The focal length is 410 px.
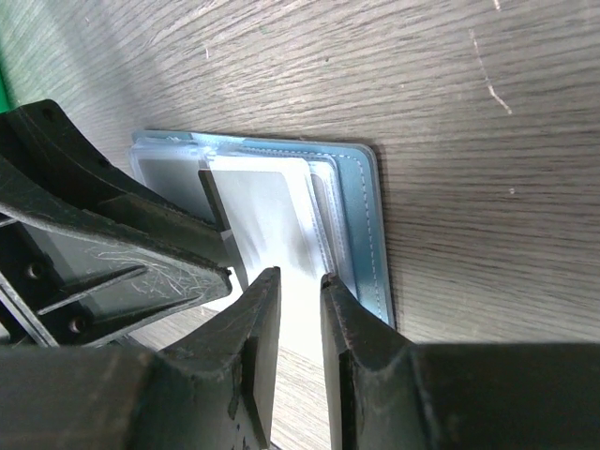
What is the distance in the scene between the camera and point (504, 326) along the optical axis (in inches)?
4.51

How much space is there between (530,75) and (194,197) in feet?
0.480

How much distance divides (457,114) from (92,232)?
5.29 inches

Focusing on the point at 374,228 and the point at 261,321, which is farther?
the point at 374,228

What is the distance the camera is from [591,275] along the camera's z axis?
0.092m

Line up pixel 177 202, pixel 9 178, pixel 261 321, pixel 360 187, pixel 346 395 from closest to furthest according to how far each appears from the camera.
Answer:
pixel 346 395
pixel 261 321
pixel 360 187
pixel 9 178
pixel 177 202

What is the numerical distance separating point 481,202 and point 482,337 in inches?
1.79

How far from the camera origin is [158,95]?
0.194 meters

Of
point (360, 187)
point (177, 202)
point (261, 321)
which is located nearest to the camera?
point (261, 321)

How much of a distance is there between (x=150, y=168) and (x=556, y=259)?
0.603 ft

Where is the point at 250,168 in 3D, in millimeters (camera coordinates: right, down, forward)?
(-18, -21, 151)

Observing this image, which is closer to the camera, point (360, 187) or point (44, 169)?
point (360, 187)

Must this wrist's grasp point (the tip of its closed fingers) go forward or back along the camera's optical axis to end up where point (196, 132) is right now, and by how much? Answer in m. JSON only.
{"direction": "forward", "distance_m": 0.036}

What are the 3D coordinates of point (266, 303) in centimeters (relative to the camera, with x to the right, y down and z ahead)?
(-0.9, 2.1, 11.1)

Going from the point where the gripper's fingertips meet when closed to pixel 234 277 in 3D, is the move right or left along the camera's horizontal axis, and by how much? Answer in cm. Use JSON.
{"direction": "left", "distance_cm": 3.0}

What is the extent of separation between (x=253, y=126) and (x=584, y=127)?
0.107m

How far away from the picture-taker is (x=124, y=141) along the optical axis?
0.247m

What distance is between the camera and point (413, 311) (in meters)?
0.138

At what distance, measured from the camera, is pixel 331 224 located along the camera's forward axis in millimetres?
137

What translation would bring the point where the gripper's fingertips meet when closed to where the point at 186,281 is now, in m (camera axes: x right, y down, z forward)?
(-0.047, 0.004, 0.021)

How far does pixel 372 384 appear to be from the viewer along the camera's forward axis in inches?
1.77

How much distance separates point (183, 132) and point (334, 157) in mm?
93

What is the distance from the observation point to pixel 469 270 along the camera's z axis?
0.115 meters

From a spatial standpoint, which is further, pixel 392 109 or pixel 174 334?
pixel 174 334

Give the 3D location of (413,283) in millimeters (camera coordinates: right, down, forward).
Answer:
(37, 19, 132)

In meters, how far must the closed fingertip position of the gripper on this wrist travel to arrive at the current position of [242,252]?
0.044

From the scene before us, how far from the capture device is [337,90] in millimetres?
120
